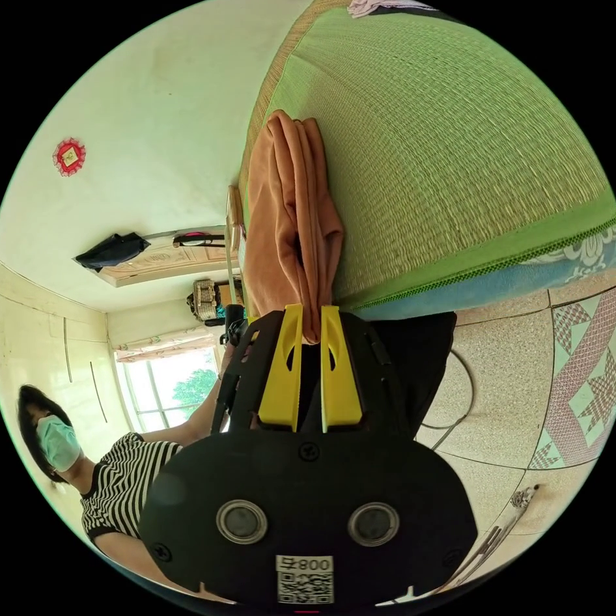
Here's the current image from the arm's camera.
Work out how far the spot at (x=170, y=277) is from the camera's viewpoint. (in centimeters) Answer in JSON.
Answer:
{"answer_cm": 197.6}
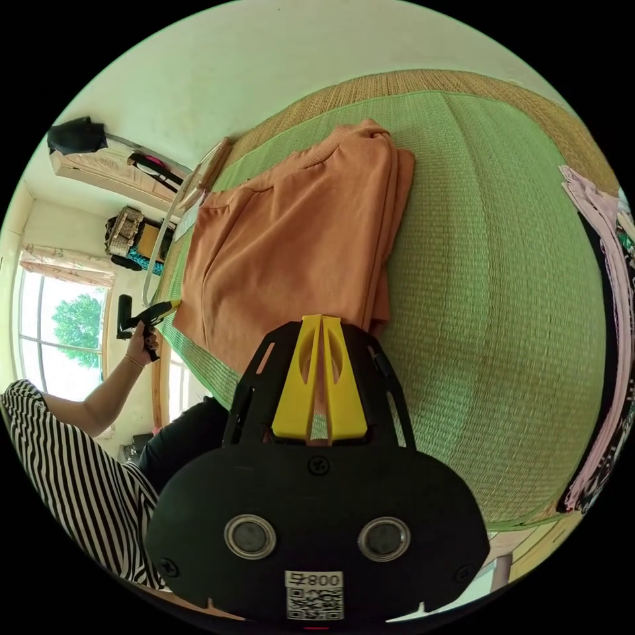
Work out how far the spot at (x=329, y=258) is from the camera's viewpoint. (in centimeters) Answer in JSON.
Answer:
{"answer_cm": 19.7}
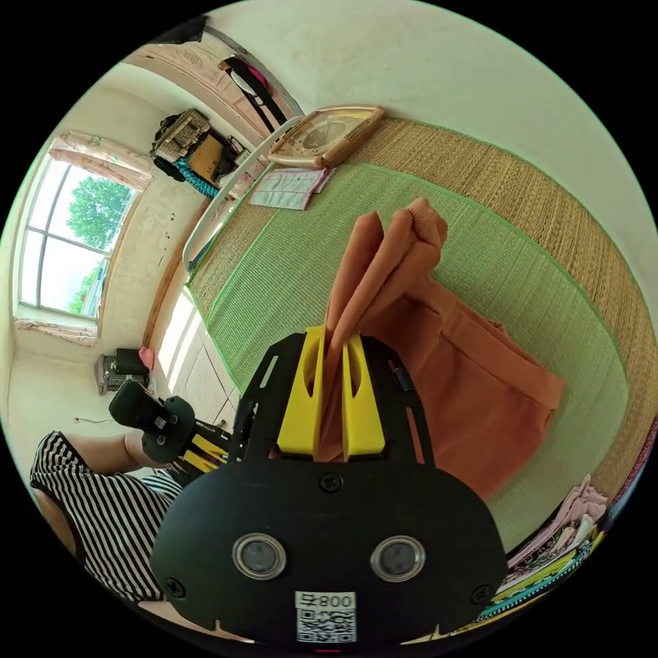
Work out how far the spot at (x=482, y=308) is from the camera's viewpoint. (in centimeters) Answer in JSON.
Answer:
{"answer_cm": 21.0}
